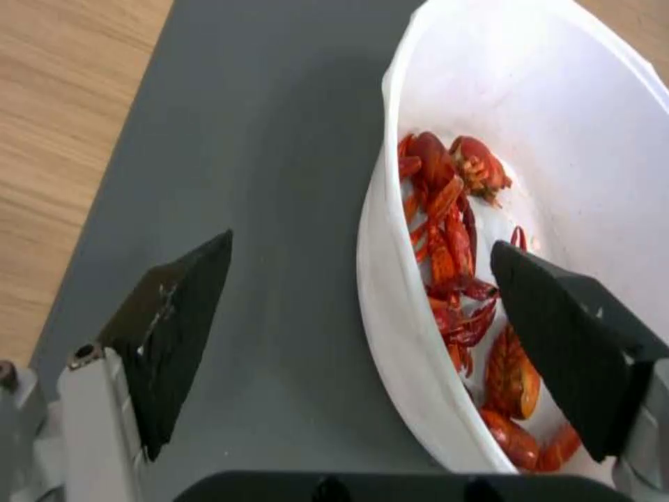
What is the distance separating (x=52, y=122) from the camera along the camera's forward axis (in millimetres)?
197

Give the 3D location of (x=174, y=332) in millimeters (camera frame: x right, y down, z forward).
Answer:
(-42, 16, 88)

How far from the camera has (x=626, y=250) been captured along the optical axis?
0.226 m

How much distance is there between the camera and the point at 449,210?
21.9 centimetres

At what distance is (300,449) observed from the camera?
0.187m

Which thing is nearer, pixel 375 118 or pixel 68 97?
pixel 68 97

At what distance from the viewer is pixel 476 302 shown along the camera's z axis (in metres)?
0.218

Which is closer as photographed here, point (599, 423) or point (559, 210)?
point (599, 423)

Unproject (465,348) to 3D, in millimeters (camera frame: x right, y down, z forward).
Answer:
(83, 46, 214)

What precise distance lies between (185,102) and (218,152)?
35mm

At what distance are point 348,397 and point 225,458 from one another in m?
0.072

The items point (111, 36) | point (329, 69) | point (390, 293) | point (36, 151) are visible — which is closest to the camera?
point (390, 293)

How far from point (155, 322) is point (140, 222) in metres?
0.136

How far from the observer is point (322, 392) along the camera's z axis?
0.652ft

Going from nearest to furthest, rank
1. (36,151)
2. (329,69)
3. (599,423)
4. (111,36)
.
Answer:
(599,423) < (36,151) < (111,36) < (329,69)

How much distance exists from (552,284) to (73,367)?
0.118 metres

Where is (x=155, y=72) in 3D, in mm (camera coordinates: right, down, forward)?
(-118, -89, 223)

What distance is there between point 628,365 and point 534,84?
0.652ft

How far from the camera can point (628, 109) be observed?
0.212 metres

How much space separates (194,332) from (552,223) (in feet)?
0.848

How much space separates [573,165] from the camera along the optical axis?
237mm

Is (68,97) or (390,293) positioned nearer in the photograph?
(390,293)

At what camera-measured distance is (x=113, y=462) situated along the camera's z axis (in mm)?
59
